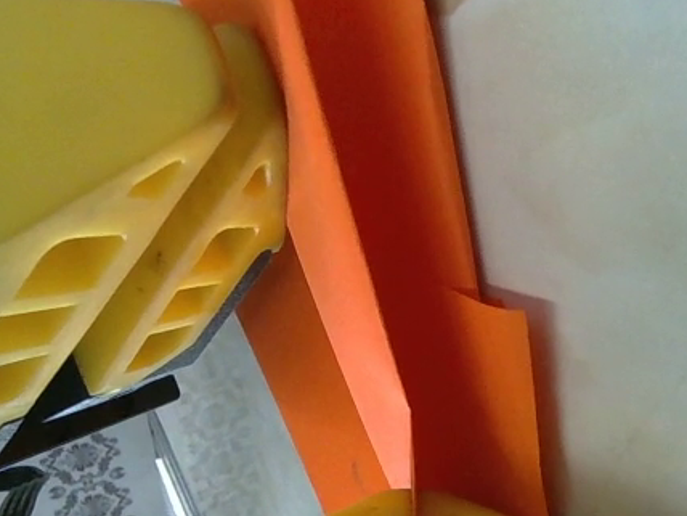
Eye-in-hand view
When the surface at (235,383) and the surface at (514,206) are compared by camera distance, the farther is the surface at (235,383).
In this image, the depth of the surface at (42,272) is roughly 7.8 cm.
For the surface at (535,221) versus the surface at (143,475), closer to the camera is the surface at (535,221).
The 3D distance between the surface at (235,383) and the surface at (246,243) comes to 14.2 cm.
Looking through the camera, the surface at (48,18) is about 7.3 cm away.
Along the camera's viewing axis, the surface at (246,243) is 10.5 cm out.
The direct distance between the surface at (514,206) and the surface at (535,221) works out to 0.4 cm.
